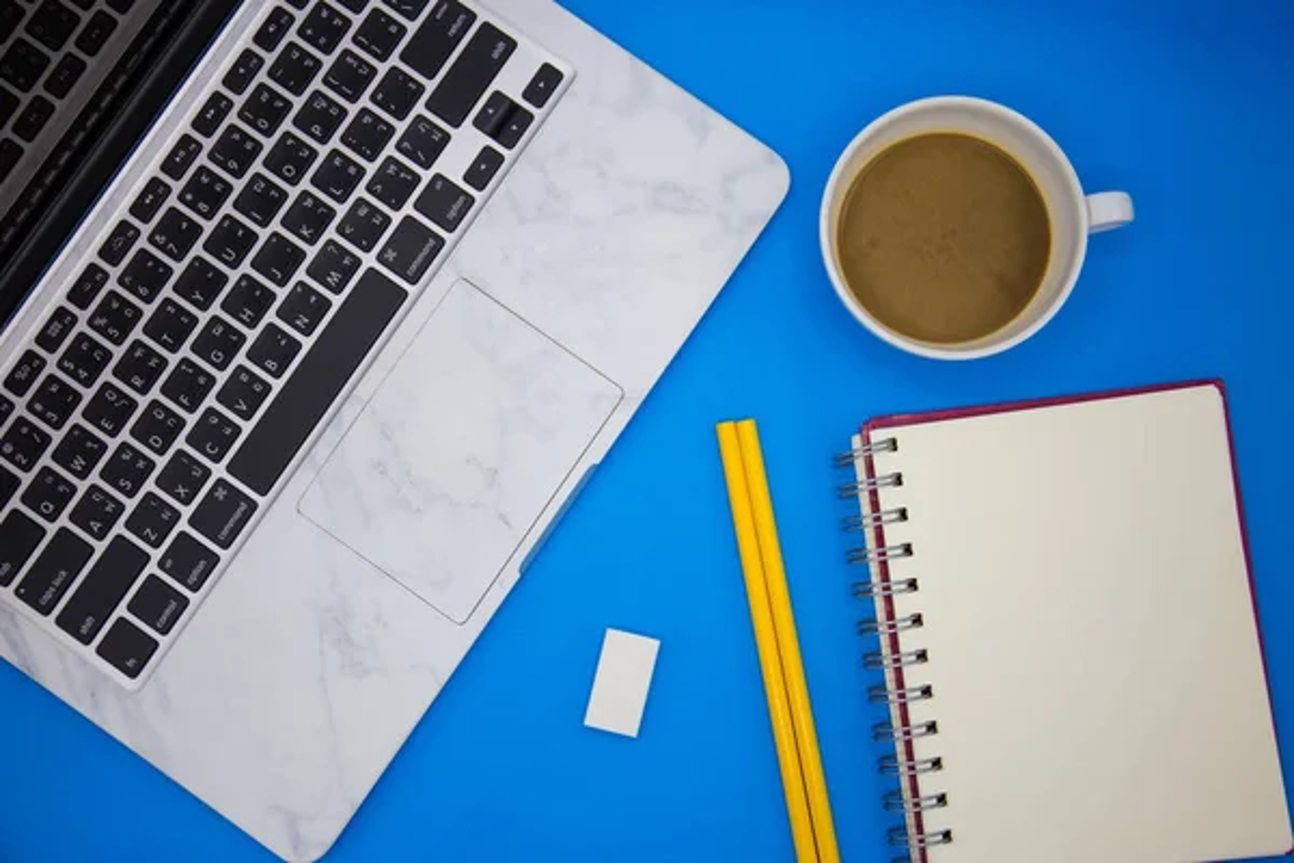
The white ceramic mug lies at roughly 65.5 centimetres from the camera.
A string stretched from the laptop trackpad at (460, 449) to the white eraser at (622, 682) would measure 10.8 centimetres.
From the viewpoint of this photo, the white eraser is 68.8 centimetres away.
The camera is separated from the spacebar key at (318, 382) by 66.3 centimetres.
